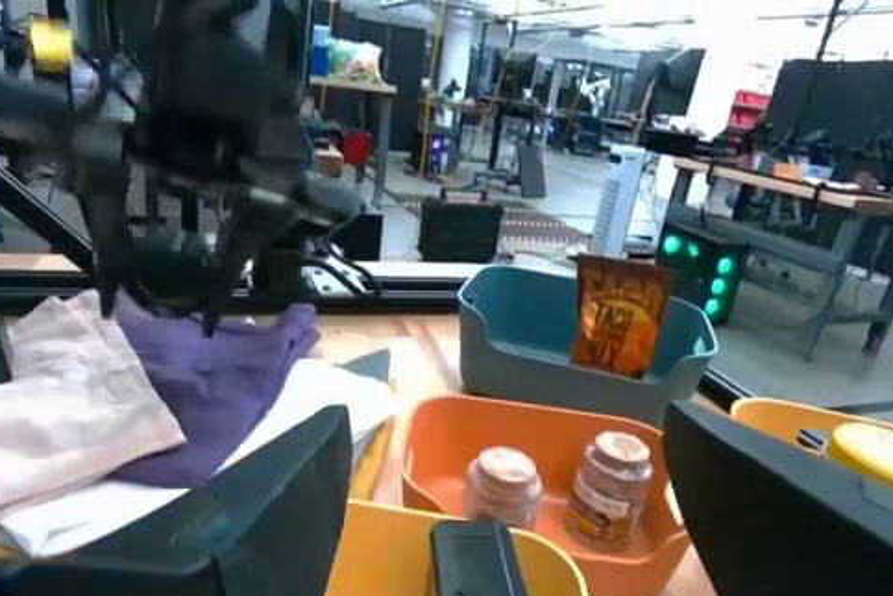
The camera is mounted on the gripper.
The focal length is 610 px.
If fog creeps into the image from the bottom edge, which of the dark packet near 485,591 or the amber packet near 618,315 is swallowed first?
the dark packet
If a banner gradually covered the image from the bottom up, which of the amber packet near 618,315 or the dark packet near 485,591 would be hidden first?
the dark packet
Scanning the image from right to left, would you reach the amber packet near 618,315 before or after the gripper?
before
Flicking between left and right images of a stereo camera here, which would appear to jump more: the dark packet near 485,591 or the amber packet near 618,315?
the dark packet
